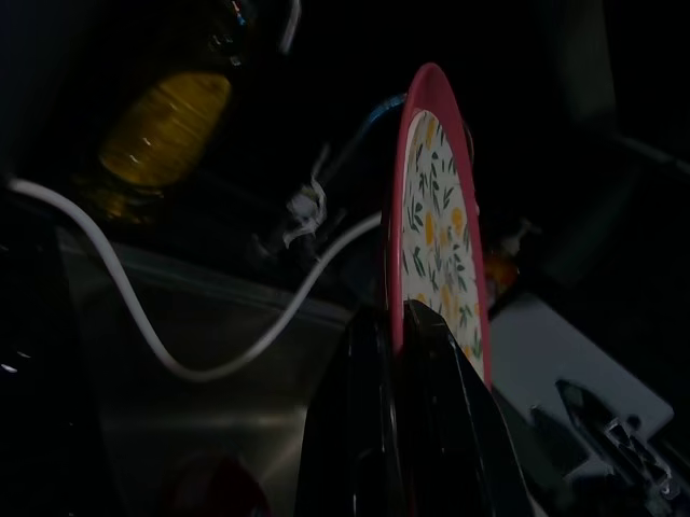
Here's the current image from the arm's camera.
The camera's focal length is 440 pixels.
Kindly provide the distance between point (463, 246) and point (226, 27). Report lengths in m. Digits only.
0.276
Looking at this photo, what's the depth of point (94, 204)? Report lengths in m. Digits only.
0.385
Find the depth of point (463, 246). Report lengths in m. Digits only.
0.230
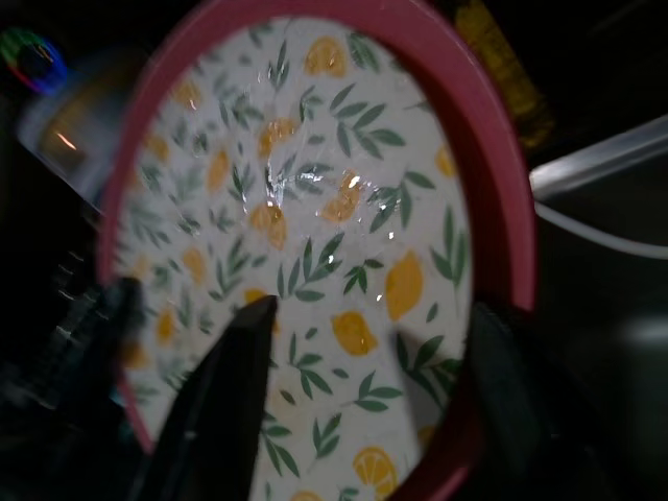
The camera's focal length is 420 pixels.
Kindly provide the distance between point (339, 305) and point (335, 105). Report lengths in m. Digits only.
0.069
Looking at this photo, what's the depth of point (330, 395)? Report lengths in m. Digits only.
0.143
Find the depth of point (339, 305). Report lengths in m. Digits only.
0.142
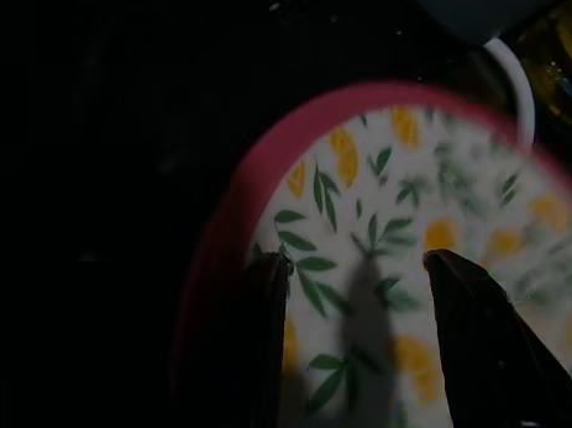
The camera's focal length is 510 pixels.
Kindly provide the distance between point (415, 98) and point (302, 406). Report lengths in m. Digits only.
0.105
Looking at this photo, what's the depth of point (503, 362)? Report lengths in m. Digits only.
0.074
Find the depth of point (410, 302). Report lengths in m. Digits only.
0.142
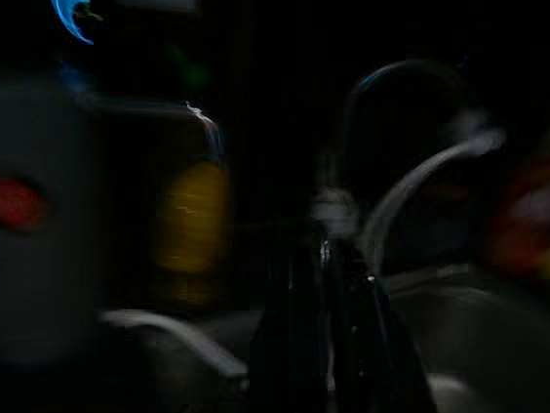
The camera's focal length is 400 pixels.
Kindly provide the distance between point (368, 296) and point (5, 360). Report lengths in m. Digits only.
0.377
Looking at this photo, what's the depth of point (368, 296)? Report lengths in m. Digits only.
0.079
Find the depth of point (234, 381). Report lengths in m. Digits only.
0.430
